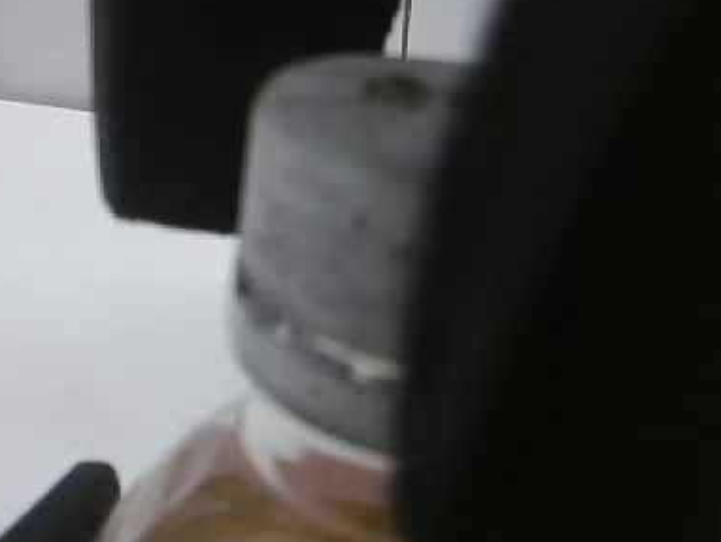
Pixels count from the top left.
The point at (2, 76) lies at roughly 75.6cm from the camera.
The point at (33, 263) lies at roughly 48.9cm from the camera.
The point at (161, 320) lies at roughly 44.3cm from the camera.
